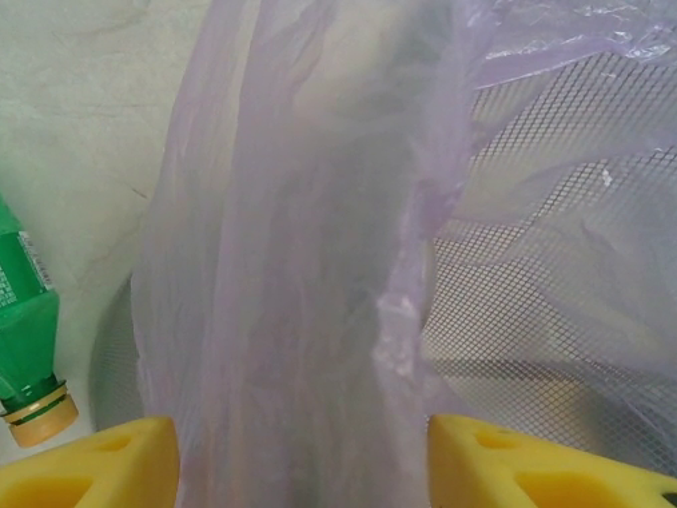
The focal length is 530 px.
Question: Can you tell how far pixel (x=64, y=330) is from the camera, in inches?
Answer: Estimated at 11.2 in.

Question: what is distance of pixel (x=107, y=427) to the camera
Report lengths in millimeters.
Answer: I'd estimate 290 mm.

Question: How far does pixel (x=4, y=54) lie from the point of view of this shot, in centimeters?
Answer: Roughly 28.4 cm from the viewpoint.

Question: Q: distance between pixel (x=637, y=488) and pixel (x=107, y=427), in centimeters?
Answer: About 28.8 cm.

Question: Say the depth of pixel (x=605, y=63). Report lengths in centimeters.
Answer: That's 18.7 cm.

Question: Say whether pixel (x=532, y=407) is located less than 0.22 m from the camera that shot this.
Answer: no

